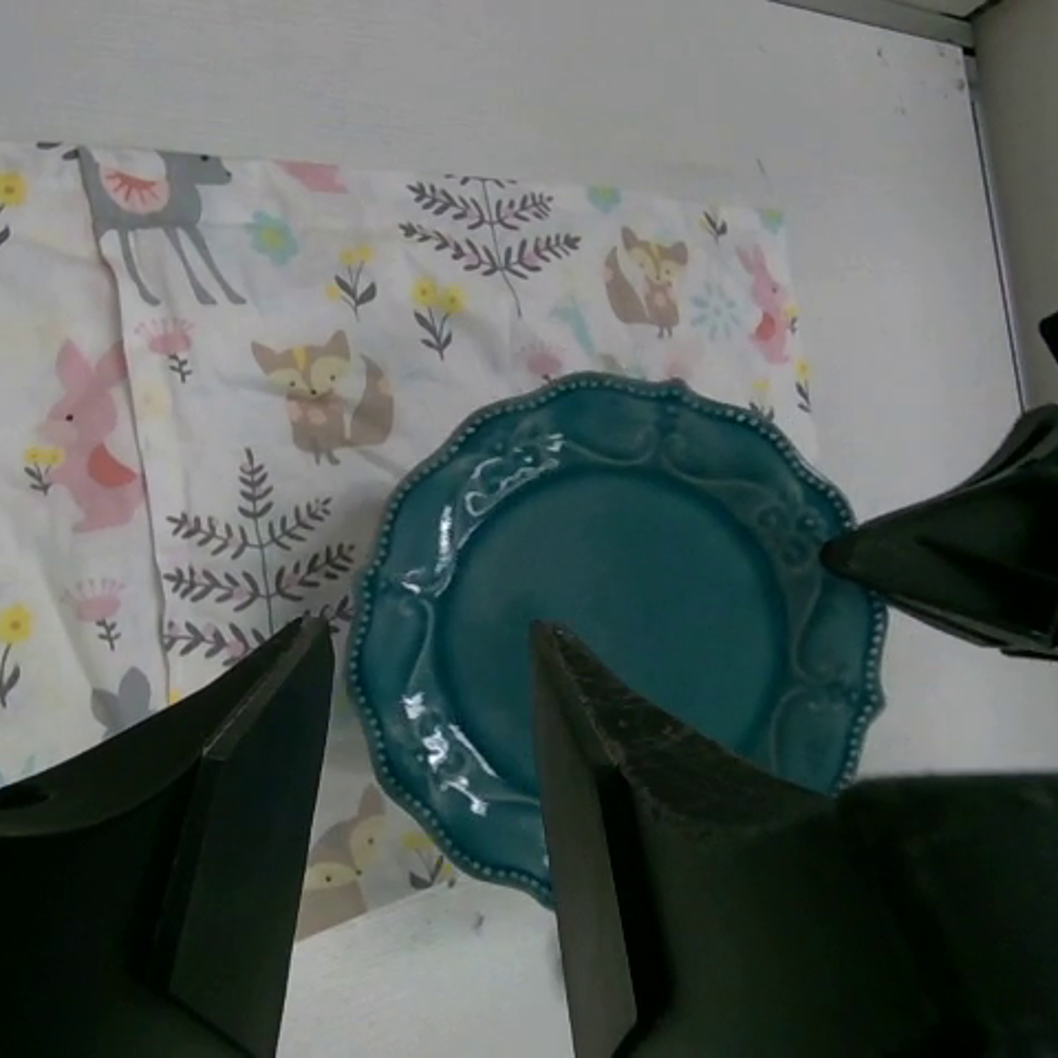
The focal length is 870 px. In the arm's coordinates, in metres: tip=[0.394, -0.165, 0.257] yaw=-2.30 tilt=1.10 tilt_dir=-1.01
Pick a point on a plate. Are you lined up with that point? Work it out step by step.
Plate: pixel (629, 574)
Going straight down, the gripper lands at: (170, 651)
Error right in the image ≈ 0.149 m
Error up in the image ≈ 0.028 m
Image right, in the arm's axes = (cos(yaw), sin(yaw)) = (cos(-2.30), sin(-2.30)) = (-0.666, -0.746)
Image up, in the arm's axes = (-sin(yaw), cos(yaw)) = (0.746, -0.666)
Move = error right · image right + error up · image up = 0.149 · (-0.666, -0.746) + 0.028 · (0.746, -0.666) = (-0.078, -0.130) m
Goal = tip + move = (0.394, -0.165) + (-0.078, -0.130) = (0.316, -0.295) m
Length of the move = √((-0.078)² + (-0.130)²) = 0.152 m
Lined up (within 0.02 m)? 0.152 ≥ 0.02, so no
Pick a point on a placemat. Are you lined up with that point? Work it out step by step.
Placemat: pixel (14, 441)
Going straight down, the gripper lands at: (170, 651)
Error right in the image ≈ -0.064 m
Error up in the image ≈ 0.081 m
Image right, in the arm's axes = (cos(yaw), sin(yaw)) = (cos(-2.30), sin(-2.30)) = (-0.666, -0.746)
Image up, in the arm's axes = (-sin(yaw), cos(yaw)) = (0.746, -0.666)
Move = error right · image right + error up · image up = -0.064 · (-0.666, -0.746) + 0.081 · (0.746, -0.666) = (0.103, -0.006) m
Goal = tip + move = (0.394, -0.165) + (0.103, -0.006) = (0.497, -0.171) m
Length of the move = √(0.103² + (-0.006)²) = 0.103 m
Lined up (within 0.02 m)? 0.103 ≥ 0.02, so no
